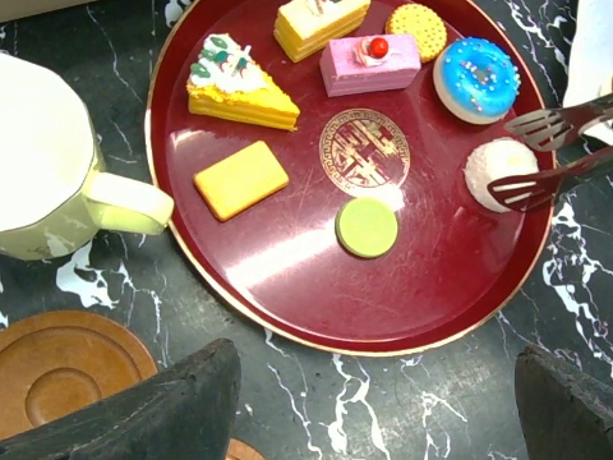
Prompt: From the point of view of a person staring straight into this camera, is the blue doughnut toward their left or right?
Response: left

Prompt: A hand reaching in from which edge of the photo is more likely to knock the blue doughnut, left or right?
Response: right

